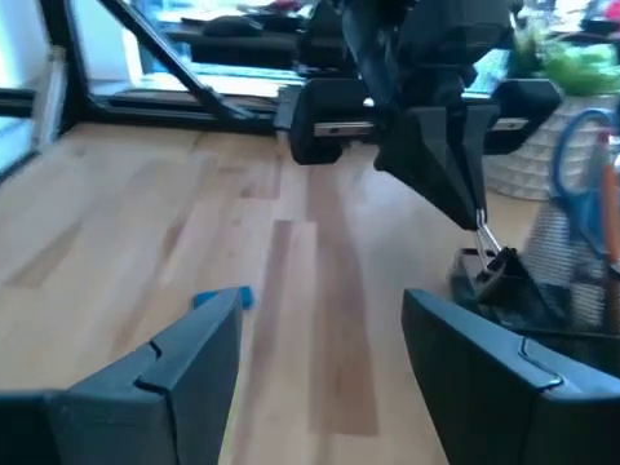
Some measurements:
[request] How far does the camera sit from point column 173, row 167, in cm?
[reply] 51.0 centimeters
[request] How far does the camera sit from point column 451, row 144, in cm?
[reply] 27.4 centimeters
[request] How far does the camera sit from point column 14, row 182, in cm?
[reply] 44.9 centimeters
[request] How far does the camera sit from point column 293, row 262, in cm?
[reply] 38.2 centimeters
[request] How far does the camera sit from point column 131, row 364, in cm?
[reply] 6.4 centimeters
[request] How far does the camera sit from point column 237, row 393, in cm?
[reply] 26.8 centimeters
